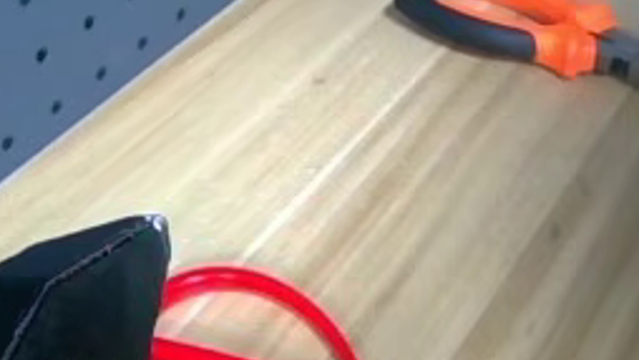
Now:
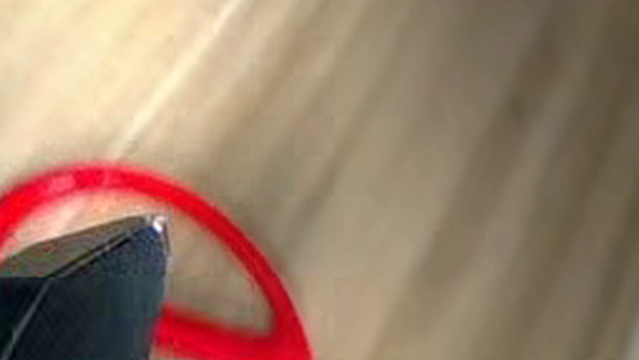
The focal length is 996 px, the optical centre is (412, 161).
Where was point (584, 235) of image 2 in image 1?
[602, 324]
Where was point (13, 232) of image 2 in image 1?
[161, 315]
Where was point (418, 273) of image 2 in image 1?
[462, 349]
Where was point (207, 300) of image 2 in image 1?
out of view
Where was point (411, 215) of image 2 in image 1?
[460, 308]
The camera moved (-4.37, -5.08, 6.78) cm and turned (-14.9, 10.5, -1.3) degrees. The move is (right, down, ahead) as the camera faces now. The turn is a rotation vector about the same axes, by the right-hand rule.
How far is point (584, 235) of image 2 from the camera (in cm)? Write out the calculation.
Match in image 1: (602, 324)
Lens distortion: small
With the camera's turn undone = (602, 324) rotated by (14.9, -10.5, 1.3) degrees = (415, 64)
Disparity in y = 64 - 235 = -171 px
Pixels from centre = 64 - 161 = -97 px
Depth = (focal length × move down - pixels from centre × move ahead) / disparity = (996 × (-5.08) - (-97) × 6.78) / (-171) = (-5059.68 - (-657.66)) / (-171) = -4402.02 / (-171) = 25.7 cm
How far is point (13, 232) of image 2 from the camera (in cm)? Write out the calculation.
Match in image 1: (161, 315)
Lens distortion: small
With the camera's turn undone = (161, 315) rotated by (14.9, -10.5, 1.3) degrees = (-44, 47)
Disparity in y = 47 - 232 = -185 px
Pixels from centre = 47 - 161 = -114 px
Depth = (focal length × move down - pixels from centre × move ahead) / disparity = (996 × (-5.08) - (-114) × 6.78) / (-185) = (-5059.68 - (-772.92)) / (-185) = -4286.76 / (-185) = 23.2 cm
